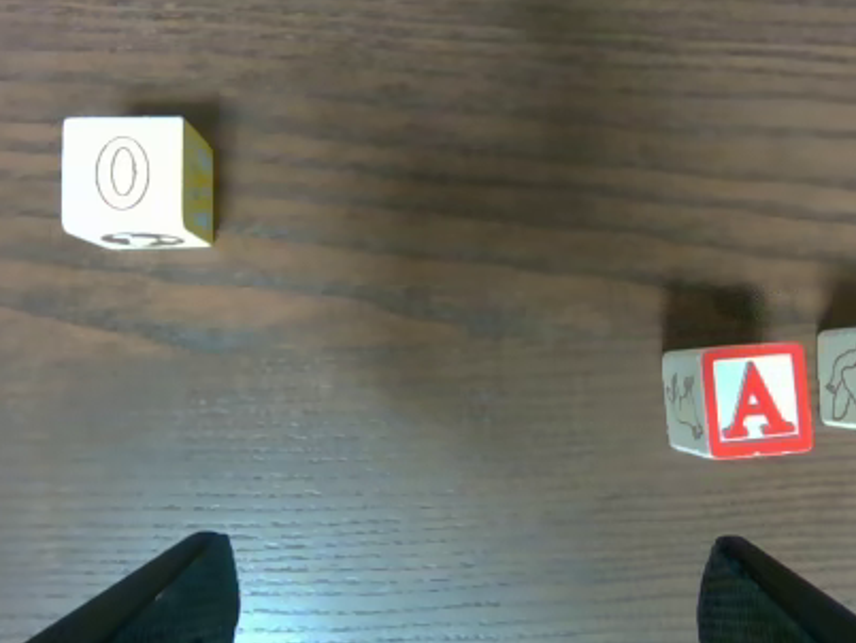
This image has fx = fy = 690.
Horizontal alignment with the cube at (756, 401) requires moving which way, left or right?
Right

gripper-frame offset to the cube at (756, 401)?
79 millimeters right, 27 millimeters down, 88 millimeters forward

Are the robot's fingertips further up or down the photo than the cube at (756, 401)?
Down

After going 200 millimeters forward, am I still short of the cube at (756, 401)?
No

